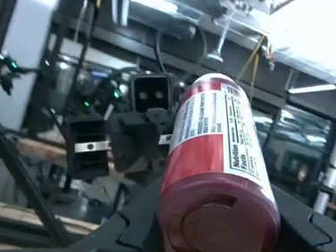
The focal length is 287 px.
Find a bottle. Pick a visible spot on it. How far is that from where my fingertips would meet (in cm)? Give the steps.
Where the fingertips would meet: at (213, 191), depth ≈ 10.9 cm
Bottle: at (212, 184), depth ≈ 7.1 cm
Ahead = object depth - fingertip depth = 7.1 - 10.9 = -3.8 cm
Right of the fingertips ≈ -0.4 cm
Down from the fingertips ≈ -0.8 cm
Total distance = √(ahead² + right² + down²) = √((-3.8)² + (-0.4)² + (-0.8)²) = 3.9 cm
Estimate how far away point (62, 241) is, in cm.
55.7
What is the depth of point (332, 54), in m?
3.974
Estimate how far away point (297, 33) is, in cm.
382.2
